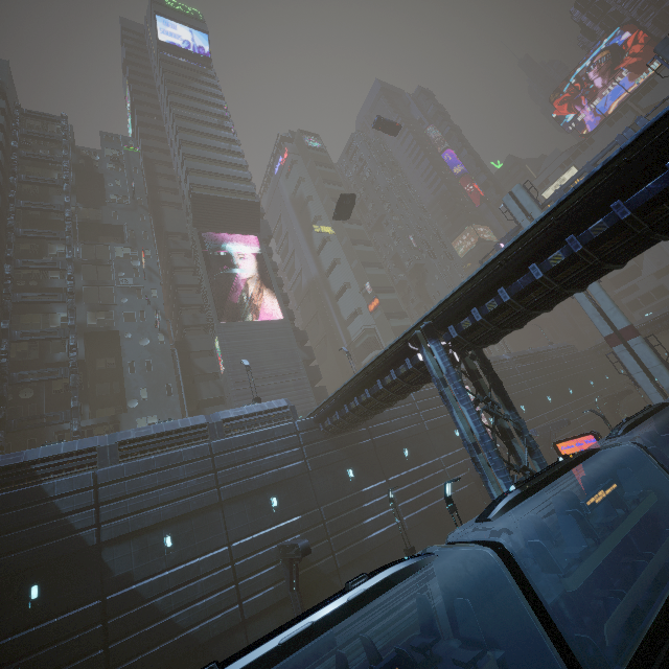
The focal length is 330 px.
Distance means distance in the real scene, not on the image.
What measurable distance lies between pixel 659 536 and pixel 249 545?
1860 cm

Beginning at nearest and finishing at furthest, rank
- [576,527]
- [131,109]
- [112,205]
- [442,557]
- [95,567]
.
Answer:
[442,557] < [576,527] < [95,567] < [112,205] < [131,109]

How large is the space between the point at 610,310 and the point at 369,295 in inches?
1544

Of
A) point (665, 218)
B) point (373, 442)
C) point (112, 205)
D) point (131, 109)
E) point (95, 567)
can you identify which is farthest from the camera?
point (131, 109)

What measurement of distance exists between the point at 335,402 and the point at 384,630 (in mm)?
11853

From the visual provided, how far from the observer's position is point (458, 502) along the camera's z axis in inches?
1080

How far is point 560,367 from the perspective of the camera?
150 ft

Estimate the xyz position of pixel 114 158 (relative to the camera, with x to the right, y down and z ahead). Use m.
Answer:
(-29.99, -24.01, 45.59)

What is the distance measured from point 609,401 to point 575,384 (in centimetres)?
504

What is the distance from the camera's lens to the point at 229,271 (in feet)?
197

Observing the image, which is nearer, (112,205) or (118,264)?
(118,264)

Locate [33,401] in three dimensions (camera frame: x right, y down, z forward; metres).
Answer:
(-25.76, 5.78, 28.67)

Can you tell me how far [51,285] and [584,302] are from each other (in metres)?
51.6

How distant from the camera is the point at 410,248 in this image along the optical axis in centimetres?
7444

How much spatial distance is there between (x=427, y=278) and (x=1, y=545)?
236 ft

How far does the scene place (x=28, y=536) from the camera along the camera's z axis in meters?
15.8

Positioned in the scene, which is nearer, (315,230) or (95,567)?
(95,567)

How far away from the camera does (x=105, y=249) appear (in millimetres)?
38812

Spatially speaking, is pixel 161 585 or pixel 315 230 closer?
pixel 161 585

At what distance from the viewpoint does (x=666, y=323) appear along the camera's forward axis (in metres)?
45.2

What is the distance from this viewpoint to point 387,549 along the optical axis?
911 inches

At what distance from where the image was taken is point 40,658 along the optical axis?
14195mm

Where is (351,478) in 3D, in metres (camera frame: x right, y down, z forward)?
(1.27, 10.57, 24.61)
